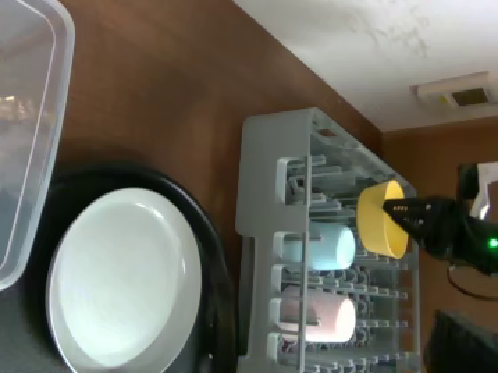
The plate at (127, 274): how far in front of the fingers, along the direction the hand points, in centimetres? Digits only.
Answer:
28.8
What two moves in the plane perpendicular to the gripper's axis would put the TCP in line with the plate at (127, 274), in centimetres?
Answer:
8.2 to the left, then 21.2 down
